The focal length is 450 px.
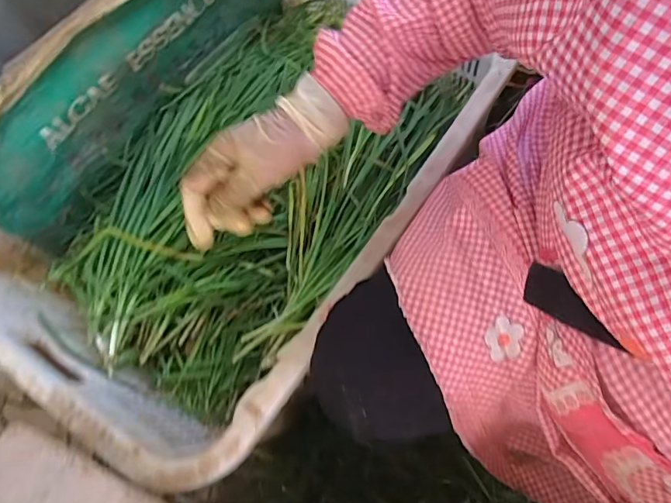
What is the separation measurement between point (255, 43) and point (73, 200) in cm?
36.5

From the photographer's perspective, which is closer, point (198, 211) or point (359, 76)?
point (359, 76)

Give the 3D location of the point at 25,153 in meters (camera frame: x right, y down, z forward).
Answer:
(-0.370, -0.122, 0.595)

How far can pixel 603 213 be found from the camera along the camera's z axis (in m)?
0.209

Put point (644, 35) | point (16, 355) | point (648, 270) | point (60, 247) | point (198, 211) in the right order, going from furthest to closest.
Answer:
1. point (60, 247)
2. point (16, 355)
3. point (198, 211)
4. point (648, 270)
5. point (644, 35)

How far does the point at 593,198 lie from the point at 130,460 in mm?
413

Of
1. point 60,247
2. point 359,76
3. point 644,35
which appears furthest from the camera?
point 60,247

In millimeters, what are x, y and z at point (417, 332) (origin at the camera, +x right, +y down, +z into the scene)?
(65, 61, 346)

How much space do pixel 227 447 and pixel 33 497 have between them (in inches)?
5.79

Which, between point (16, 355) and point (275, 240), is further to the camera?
point (275, 240)

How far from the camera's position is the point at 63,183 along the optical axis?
659 millimetres

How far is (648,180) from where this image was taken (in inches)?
6.51

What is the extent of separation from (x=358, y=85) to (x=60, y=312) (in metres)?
0.528

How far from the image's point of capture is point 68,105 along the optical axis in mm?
600

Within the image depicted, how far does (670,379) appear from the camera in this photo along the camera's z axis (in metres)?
0.190

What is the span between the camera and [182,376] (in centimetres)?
57.8

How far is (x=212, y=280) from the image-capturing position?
0.587 meters

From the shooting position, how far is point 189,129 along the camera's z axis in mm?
694

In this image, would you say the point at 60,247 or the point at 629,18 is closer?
the point at 629,18

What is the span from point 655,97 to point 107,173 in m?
0.707

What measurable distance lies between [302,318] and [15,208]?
0.395 meters

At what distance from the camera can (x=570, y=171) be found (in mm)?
220

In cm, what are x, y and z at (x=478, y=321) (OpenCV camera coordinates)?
(11.3, 5.4, 34.7)
